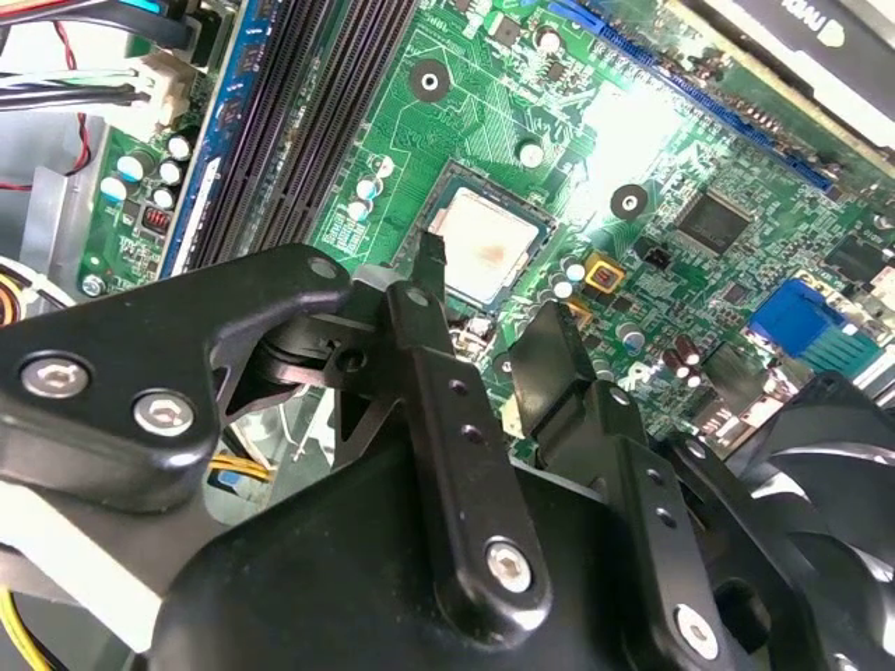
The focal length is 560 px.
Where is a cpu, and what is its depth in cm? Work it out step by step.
Pixel: (485, 249)
Edge pixels: (433, 220), (518, 272)
Size in pixels = √((518 - 433)² + (272 - 220)²) = 100 px
Real size ≈ 3.4 cm
Distance from the camera = focal length · real size / size in pixels = 560 · 3.4 / 100 = 19.0 cm
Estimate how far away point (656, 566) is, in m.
0.074
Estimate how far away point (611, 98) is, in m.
0.167
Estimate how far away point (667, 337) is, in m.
0.210
